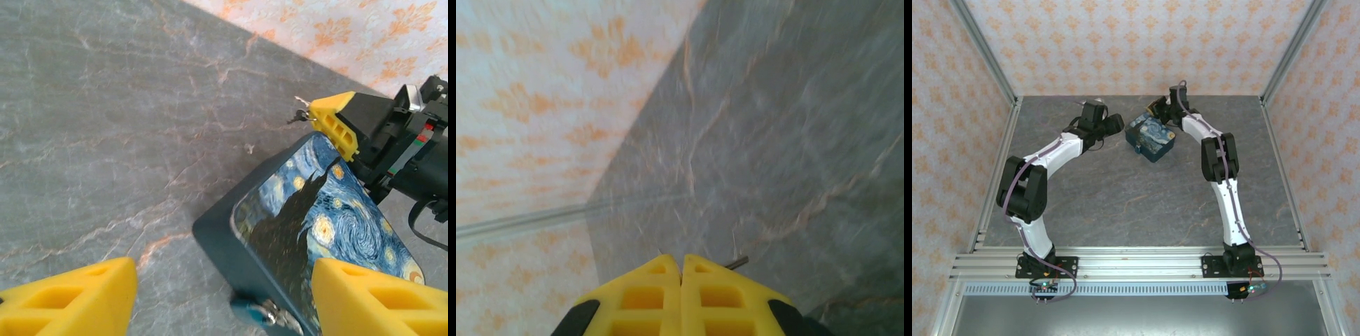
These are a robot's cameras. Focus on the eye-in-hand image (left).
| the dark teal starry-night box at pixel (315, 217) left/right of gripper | right |
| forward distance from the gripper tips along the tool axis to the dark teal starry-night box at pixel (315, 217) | 10 centimeters |
